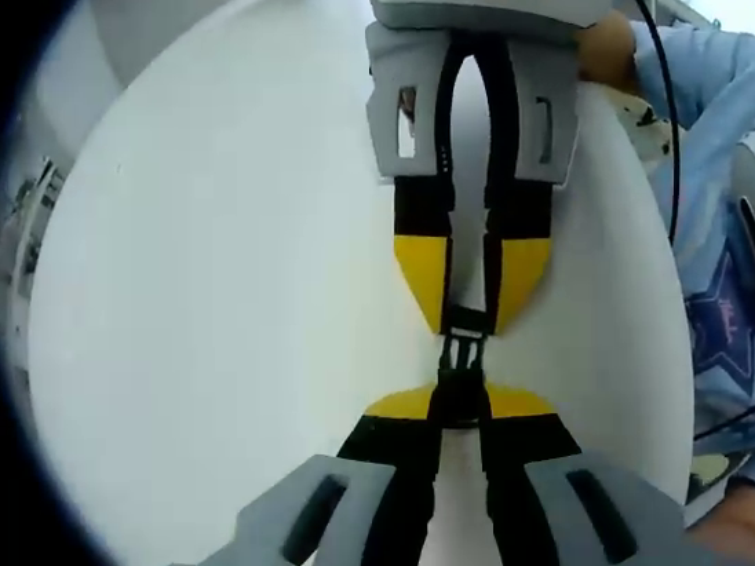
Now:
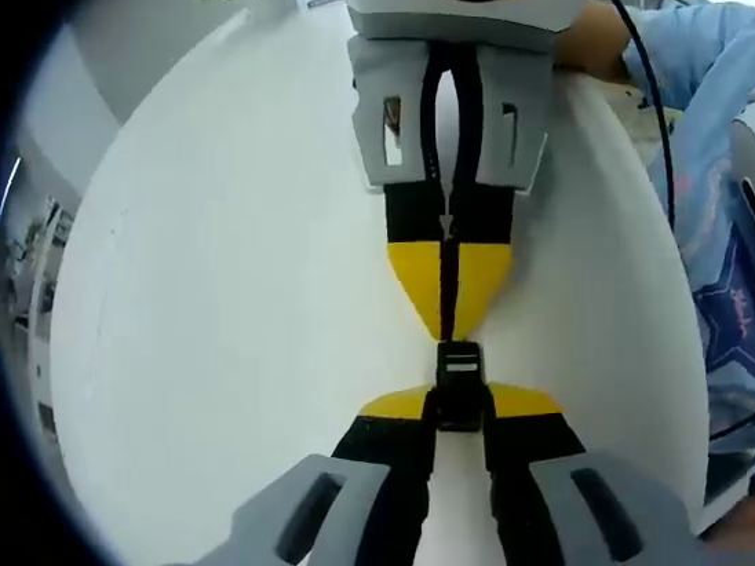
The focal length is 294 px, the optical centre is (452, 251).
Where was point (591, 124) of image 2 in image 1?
[599, 134]
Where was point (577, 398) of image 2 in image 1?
[572, 394]
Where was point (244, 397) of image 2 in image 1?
[233, 374]
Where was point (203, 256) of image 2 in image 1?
[201, 226]
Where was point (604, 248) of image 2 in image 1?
[604, 252]
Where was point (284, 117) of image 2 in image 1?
[296, 95]
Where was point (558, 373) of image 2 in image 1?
[555, 368]
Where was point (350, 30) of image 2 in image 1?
[369, 17]
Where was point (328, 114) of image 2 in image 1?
[342, 97]
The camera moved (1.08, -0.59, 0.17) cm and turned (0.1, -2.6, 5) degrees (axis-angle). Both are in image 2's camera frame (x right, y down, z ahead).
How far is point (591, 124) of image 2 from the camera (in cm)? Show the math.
Match in image 1: (599, 134)
Lens distortion: too large to triangulate
Depth: about 20.3 cm
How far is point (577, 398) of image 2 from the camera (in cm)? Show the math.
Match in image 1: (572, 394)
Lens distortion: too large to triangulate
Depth: about 12.2 cm
